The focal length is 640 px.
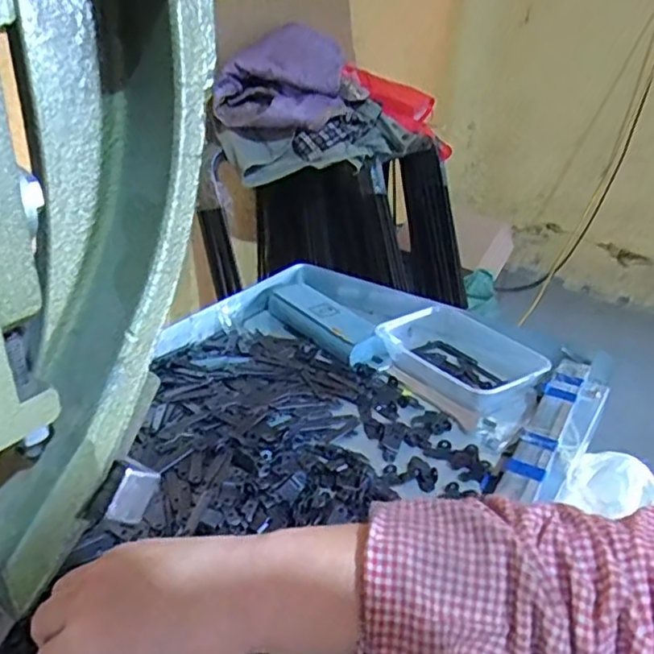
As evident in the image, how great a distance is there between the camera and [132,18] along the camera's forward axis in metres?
0.211

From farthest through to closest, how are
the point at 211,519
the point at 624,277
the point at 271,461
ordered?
the point at 624,277
the point at 271,461
the point at 211,519

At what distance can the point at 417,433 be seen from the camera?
0.580 meters

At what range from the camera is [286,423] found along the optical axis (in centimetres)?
57.3

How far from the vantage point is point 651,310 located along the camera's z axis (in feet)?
8.386

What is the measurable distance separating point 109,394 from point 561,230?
256.8 cm

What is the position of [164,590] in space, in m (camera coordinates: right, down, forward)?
(-0.077, 0.125, 0.305)

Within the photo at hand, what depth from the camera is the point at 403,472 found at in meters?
0.534

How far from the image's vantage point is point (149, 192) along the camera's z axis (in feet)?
0.740

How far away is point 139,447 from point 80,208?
343mm

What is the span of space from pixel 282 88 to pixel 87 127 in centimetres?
132.5

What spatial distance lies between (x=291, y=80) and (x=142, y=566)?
1328 mm

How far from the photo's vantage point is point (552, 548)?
0.998 ft

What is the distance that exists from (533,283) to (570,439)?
2.151 meters

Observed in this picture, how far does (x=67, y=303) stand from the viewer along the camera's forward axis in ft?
0.763

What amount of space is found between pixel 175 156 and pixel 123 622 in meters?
0.215

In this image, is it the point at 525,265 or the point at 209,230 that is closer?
the point at 209,230

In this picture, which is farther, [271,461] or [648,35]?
[648,35]

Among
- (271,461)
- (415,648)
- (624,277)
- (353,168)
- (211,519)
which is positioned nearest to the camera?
(415,648)

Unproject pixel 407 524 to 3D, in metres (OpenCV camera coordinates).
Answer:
(0.040, 0.097, 0.317)

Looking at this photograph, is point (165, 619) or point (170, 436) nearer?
point (165, 619)

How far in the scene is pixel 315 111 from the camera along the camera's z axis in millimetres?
1454

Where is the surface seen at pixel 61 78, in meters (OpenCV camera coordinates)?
(-0.085, -0.079, 0.205)
